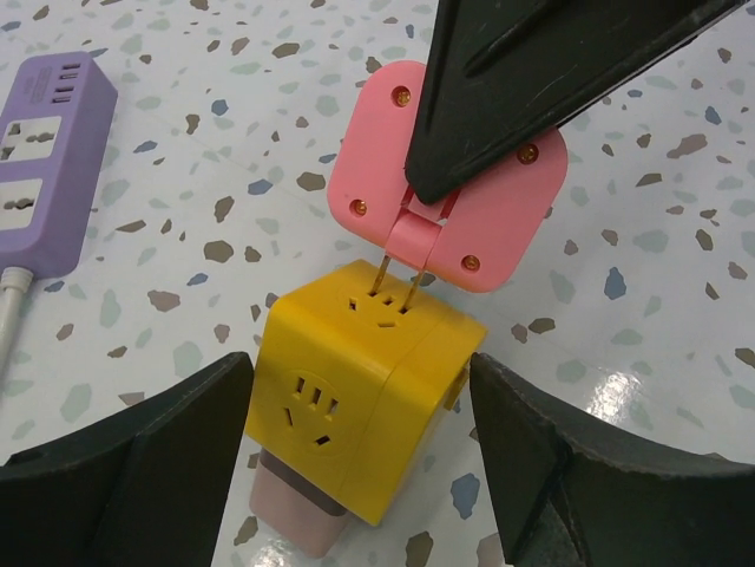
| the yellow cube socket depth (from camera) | 13 centimetres. |
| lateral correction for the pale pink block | Left. |
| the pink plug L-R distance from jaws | 4 centimetres right. |
